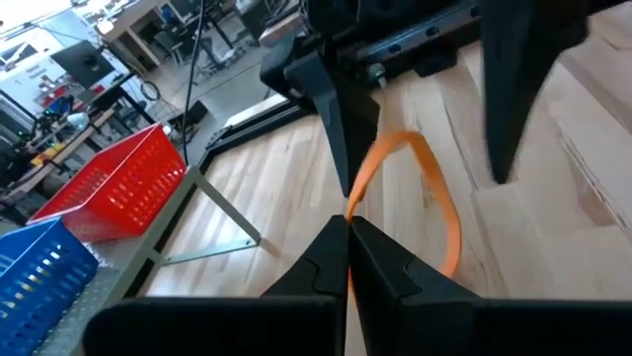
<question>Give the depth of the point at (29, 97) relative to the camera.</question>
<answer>313.6 cm</answer>
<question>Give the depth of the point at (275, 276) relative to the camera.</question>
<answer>37.0 cm</answer>
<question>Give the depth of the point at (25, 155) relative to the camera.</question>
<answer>275.6 cm</answer>
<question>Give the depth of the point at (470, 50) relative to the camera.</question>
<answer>49.2 cm</answer>
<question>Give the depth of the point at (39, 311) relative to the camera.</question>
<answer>25.4 cm</answer>
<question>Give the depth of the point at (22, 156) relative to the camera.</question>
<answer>274.8 cm</answer>
